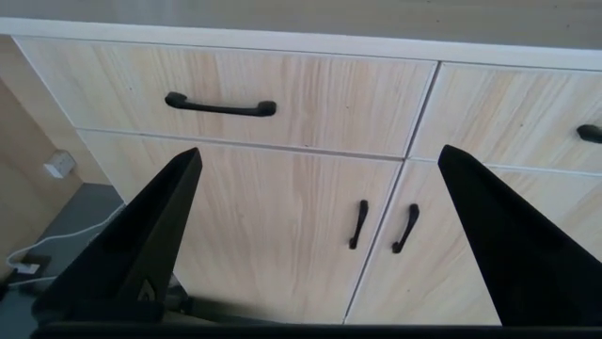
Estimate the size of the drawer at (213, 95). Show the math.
Real size ≈ 45.8 cm
Edge pixels: (49, 86), (420, 108)
Apparent size = sqrt((420 - 49)^2 + (108 - 86)^2) = 372 px
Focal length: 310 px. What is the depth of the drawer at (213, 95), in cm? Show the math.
Depth = focal length * real size / apparent size = 310 * 45.8 / 372 = 38.2 cm
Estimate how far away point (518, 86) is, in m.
0.335
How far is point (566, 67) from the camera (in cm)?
30.9
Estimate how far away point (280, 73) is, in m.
0.336
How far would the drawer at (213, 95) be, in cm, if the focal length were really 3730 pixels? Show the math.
Depth = focal length * real size / apparent size = 3730 * 45.8 / 372 = 459.2 cm
